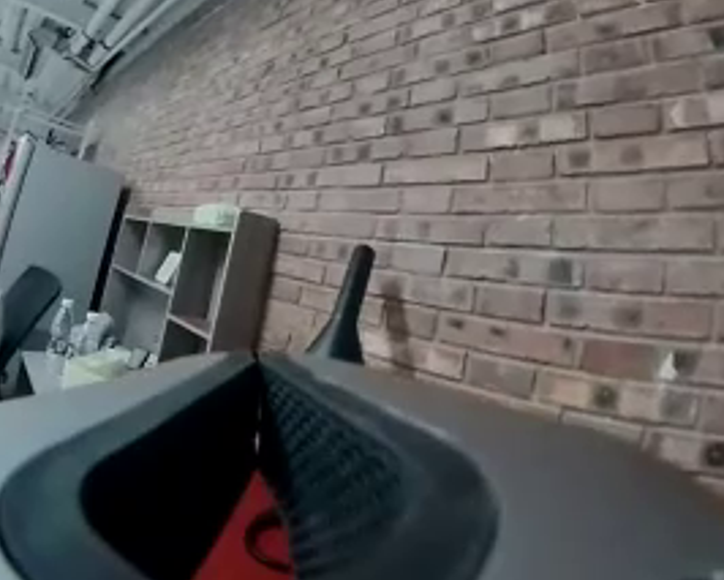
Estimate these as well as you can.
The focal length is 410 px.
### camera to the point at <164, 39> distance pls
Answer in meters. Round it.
2.06 m

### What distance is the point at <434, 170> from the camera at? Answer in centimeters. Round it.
83 cm

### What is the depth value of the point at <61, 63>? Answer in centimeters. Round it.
272 cm

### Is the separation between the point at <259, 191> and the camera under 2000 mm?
Yes

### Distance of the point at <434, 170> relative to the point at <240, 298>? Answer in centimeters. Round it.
58 cm

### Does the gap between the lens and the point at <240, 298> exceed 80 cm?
Yes

